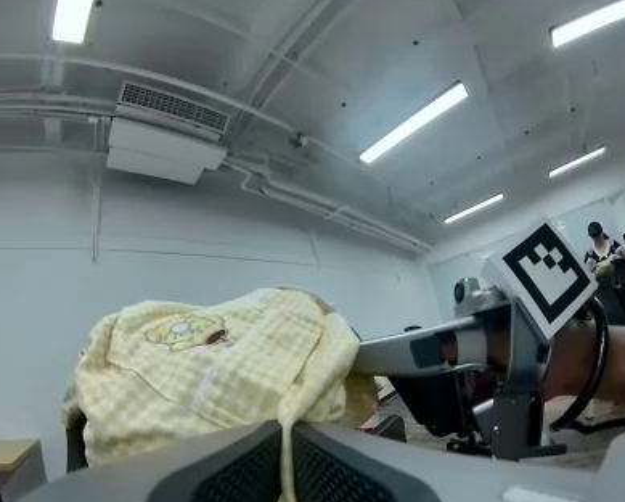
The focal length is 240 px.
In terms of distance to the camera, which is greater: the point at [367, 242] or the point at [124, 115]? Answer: point at [367, 242]
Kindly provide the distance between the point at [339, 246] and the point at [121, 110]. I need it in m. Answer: 3.28
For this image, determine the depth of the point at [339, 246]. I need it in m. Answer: 3.96
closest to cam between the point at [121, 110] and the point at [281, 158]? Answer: point at [121, 110]
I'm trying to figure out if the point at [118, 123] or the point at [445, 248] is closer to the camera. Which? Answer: point at [118, 123]
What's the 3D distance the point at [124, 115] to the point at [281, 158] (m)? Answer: 1.79
